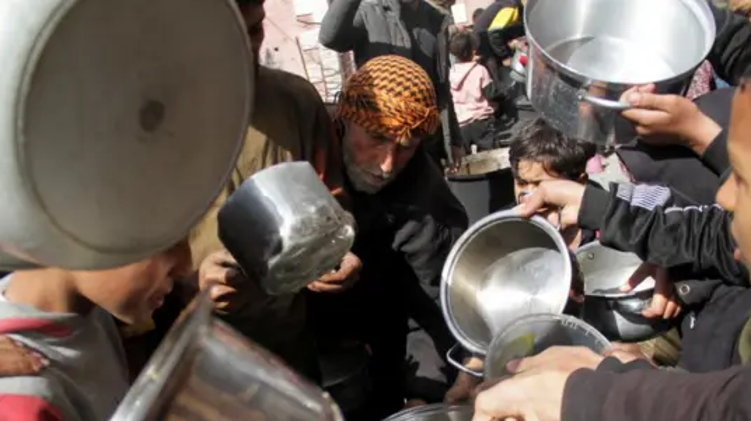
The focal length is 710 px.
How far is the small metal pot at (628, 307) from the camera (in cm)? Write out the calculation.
Opposite edges: (622, 251), (622, 341)
Actual size ≈ 23.7 cm
Apparent size = 341 − 251 = 90 px
Distance = focal length × actual size / apparent size = 710 × 23.7 / 90 = 187.0 cm
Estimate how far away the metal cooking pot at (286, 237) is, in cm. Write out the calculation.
Opposite edges: (247, 178), (324, 275)
Actual size ≈ 22.1 cm
Apparent size = √((324 − 247)² + (275 − 178)²) = 124 px
Distance = focal length × actual size / apparent size = 710 × 22.1 / 124 = 126.5 cm
